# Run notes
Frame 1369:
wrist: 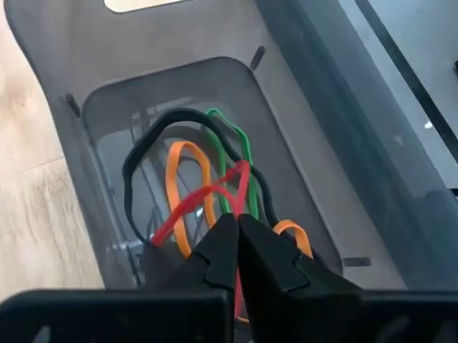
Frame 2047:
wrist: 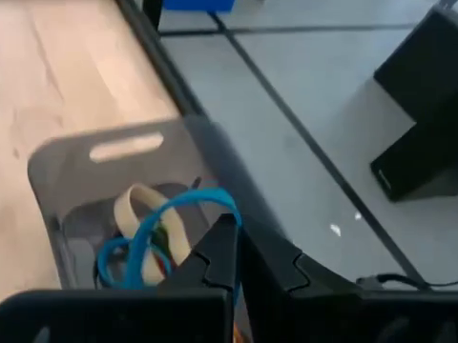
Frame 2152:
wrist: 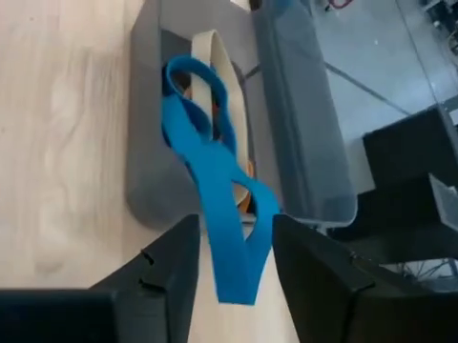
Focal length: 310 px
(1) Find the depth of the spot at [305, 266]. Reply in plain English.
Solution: I'd say 8.0 centimetres.
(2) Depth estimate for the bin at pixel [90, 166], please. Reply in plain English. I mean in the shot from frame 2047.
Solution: It's about 21.8 centimetres away.
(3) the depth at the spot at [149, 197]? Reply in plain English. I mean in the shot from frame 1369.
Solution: Roughly 17.8 centimetres from the viewpoint.
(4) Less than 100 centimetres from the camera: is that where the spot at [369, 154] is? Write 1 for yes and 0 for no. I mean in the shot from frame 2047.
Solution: 0
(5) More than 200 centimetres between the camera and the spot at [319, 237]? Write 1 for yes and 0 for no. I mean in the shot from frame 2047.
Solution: 0
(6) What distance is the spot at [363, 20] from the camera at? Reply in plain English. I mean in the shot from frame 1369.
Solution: I'd estimate 146.1 centimetres.
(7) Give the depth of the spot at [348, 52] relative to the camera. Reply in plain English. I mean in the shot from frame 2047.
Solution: It's 245.8 centimetres away.
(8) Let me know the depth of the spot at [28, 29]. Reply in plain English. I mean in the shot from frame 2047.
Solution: The camera is 34.4 centimetres from the spot at [28, 29].
